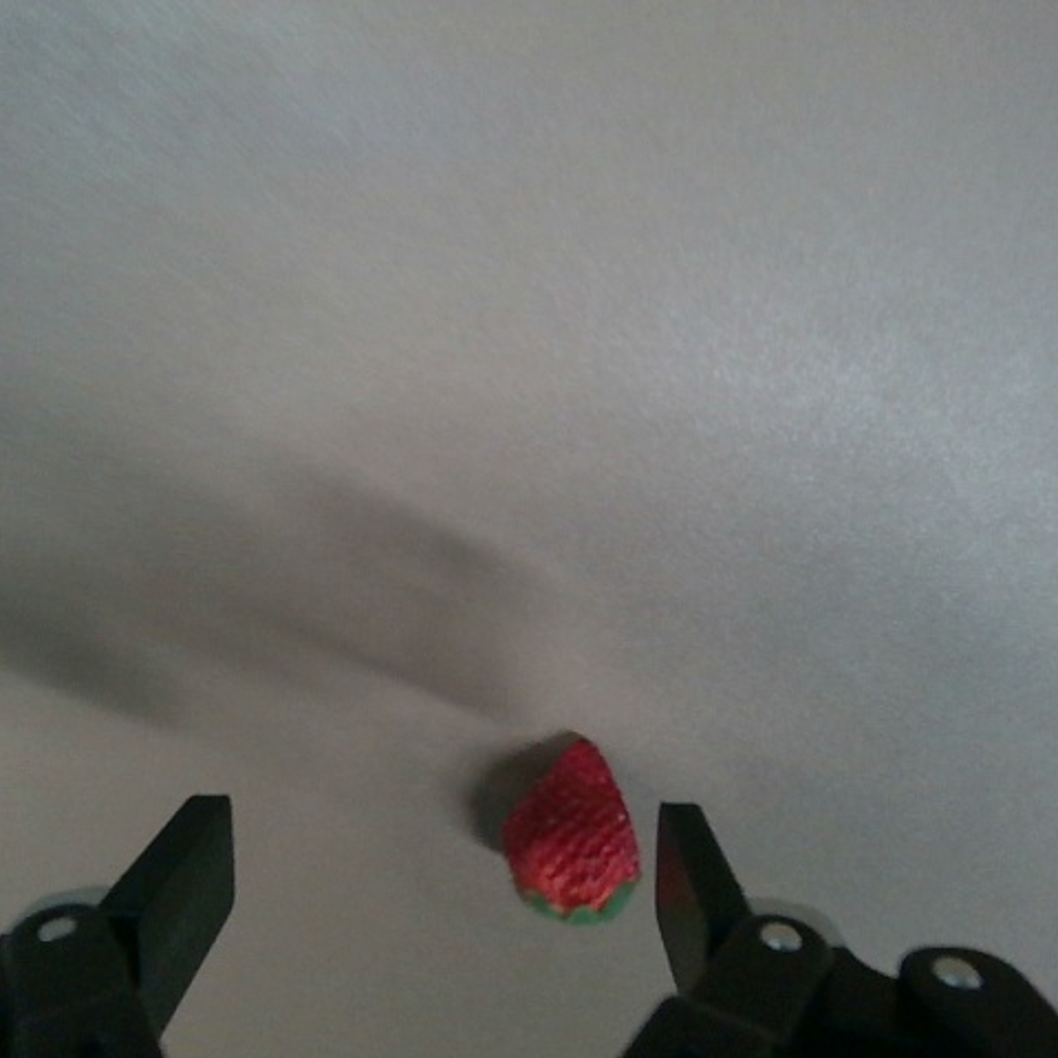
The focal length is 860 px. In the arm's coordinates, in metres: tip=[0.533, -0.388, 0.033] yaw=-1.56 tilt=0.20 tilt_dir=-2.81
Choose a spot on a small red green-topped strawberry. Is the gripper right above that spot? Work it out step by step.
Small red green-topped strawberry: pixel (571, 836)
Spot straight below the gripper: (443, 759)
Offset right in the picture ≈ 0.028 m
Offset up in the picture ≈ -0.010 m
Picture right, in the arm's axes = (cos(yaw), sin(yaw)) = (cos(-1.56), sin(-1.56)) = (0.011, -1.000)
Picture up, in the arm's axes = (-sin(yaw), cos(yaw)) = (1.000, 0.011)
Move = offset right × picture right + offset up × picture up = 0.028 × (0.011, -1.000) + (-0.010) × (1.000, 0.011) = (-0.010, -0.028) m
Target = tip + move = (0.533, -0.388) + (-0.010, -0.028) = (0.523, -0.416) m
Length of the move = √((-0.010)² + (-0.028)²) = 0.030 m
Lined up (within 0.02 m)? 0.030 ≥ 0.02, so no
